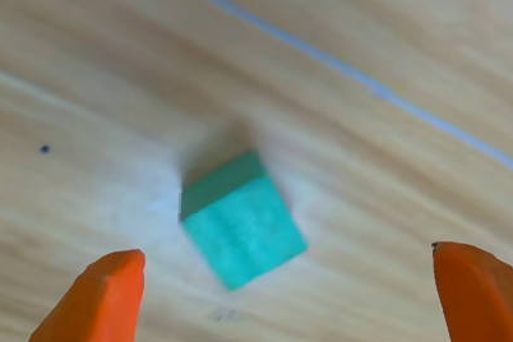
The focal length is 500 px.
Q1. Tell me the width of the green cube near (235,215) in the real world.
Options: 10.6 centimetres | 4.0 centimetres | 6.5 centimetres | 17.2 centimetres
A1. 4.0 centimetres

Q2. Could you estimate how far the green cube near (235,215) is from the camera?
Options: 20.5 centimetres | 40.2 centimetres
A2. 20.5 centimetres

